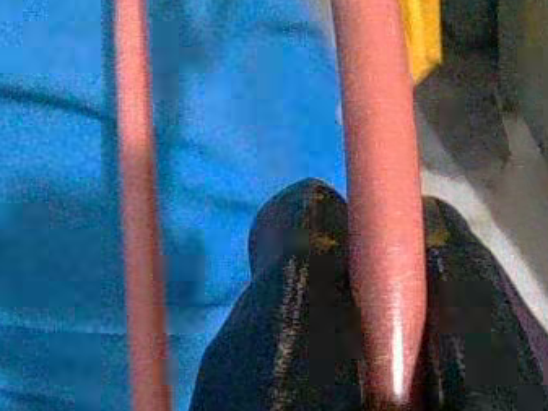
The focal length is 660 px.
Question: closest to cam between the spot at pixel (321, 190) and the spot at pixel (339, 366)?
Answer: spot at pixel (339, 366)

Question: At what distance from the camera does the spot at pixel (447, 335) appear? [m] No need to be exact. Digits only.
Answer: 0.06

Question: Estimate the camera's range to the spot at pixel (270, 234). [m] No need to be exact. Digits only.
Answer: 0.08

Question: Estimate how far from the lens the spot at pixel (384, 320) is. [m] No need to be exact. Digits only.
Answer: 0.07

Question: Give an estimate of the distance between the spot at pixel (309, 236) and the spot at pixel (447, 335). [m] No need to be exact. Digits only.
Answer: 0.02

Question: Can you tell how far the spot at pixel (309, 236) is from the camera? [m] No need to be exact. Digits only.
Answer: 0.08

